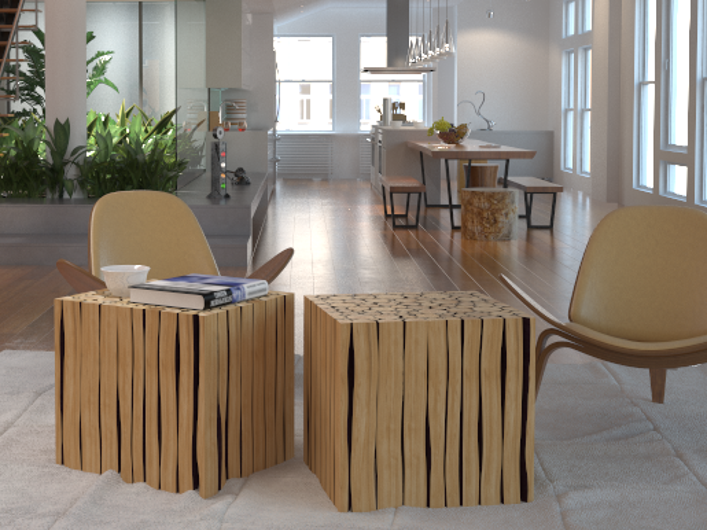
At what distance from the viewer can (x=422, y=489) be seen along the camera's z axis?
3.39 metres

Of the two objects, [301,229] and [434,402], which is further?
[301,229]

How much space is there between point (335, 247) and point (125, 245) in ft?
14.9

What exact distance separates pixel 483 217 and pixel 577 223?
1.88 m

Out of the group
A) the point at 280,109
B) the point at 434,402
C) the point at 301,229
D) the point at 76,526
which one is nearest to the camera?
the point at 76,526

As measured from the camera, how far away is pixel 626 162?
533 inches

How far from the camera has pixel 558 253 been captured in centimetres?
921

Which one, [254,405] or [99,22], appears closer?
[254,405]

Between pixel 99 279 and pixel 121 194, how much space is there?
781mm

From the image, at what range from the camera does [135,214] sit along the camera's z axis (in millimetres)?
5019

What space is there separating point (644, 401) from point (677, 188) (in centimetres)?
776

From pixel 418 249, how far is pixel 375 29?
364 inches

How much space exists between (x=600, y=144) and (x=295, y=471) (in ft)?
36.3

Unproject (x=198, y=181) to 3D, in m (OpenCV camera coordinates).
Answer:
(-1.47, -0.78, 11.42)

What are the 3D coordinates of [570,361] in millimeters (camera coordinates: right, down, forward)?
(920, 407, 5368)

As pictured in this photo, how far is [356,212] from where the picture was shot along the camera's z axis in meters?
12.5

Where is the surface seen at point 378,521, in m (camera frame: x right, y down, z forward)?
(0.06, 0.67, 3.28)

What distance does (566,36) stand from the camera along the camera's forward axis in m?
16.7

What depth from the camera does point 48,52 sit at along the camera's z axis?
928 centimetres

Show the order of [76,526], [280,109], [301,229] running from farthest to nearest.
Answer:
[280,109]
[301,229]
[76,526]

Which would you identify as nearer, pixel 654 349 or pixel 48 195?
pixel 654 349

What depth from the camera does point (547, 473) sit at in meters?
3.73

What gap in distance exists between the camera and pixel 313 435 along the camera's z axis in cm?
365
